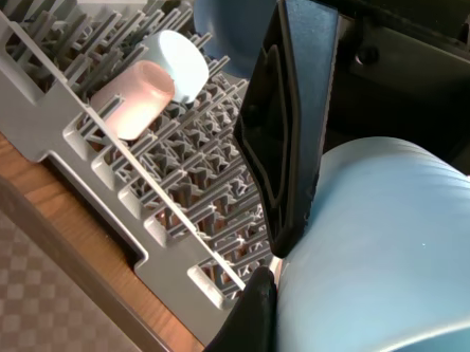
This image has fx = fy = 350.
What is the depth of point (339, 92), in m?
0.14
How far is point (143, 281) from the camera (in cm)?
38.8
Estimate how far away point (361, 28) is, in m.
0.12
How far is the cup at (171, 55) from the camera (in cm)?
49.4
